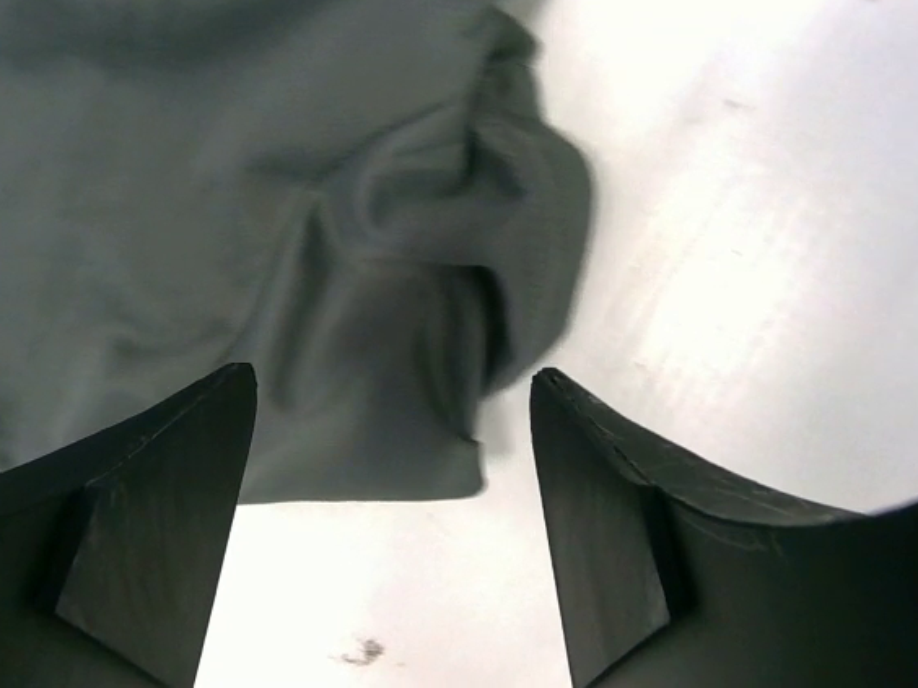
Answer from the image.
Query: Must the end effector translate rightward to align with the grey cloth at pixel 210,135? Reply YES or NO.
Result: NO
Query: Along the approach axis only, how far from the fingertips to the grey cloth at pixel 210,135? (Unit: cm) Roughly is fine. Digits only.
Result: 7
